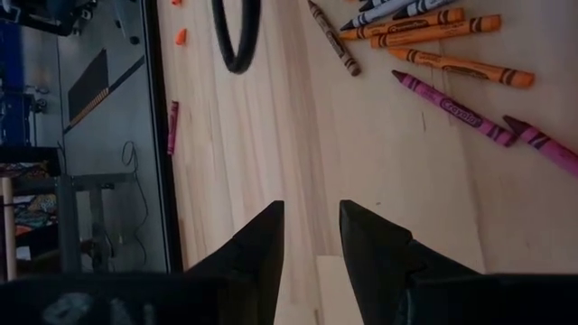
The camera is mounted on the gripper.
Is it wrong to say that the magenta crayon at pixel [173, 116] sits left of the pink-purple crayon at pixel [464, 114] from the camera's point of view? no
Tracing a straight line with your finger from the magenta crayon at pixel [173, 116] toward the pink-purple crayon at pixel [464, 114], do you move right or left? right
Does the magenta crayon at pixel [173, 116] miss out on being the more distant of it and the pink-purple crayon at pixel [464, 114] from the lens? no
